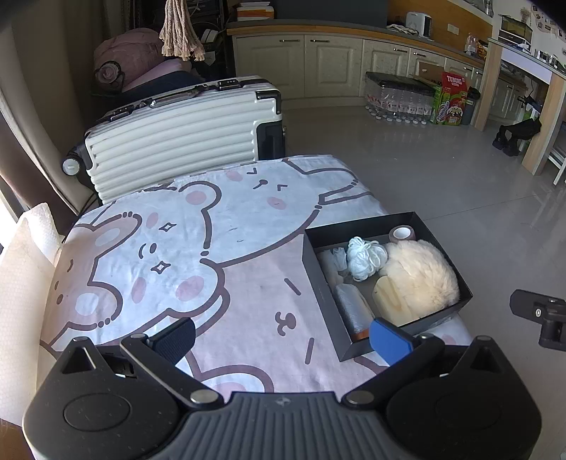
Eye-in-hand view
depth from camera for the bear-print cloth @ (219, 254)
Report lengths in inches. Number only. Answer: 17.2
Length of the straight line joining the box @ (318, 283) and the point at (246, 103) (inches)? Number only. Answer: 16.4
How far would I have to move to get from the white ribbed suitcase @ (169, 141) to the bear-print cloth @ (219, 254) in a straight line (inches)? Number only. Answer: 11.8
